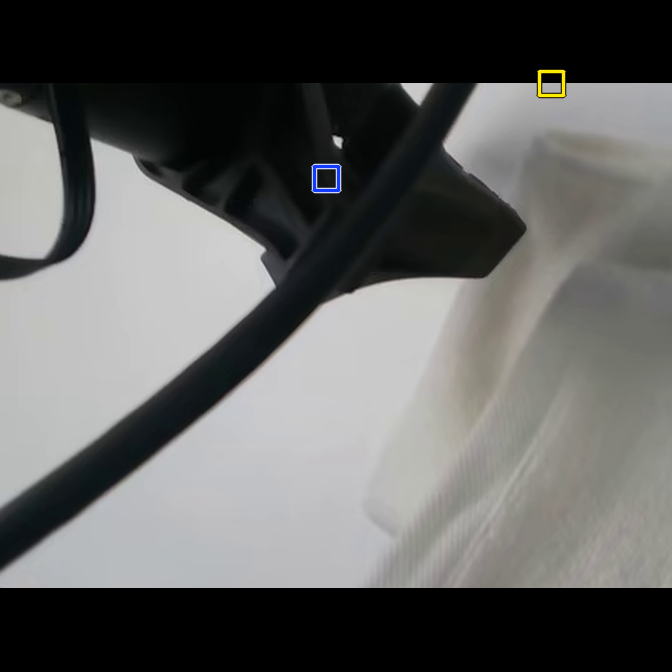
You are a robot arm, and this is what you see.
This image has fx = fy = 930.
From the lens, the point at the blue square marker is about 21.6 centimeters away.
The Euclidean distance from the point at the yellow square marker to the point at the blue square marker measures 12.0 centimeters.
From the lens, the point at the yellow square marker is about 30.2 centimeters away.
